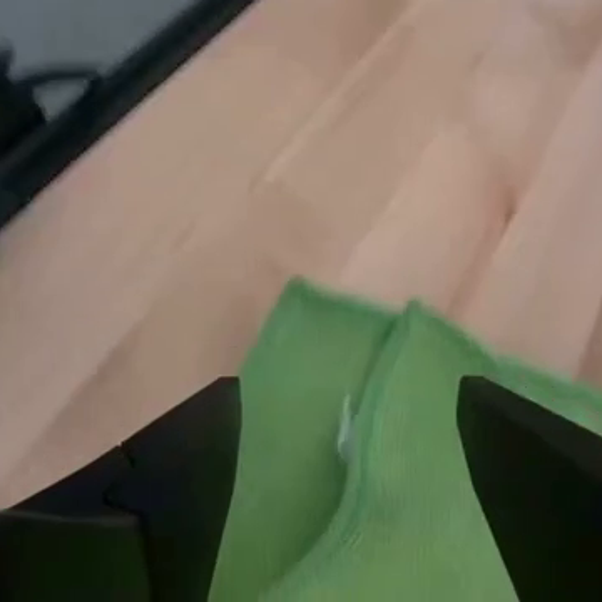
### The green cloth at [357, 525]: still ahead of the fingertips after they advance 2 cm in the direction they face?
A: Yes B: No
A

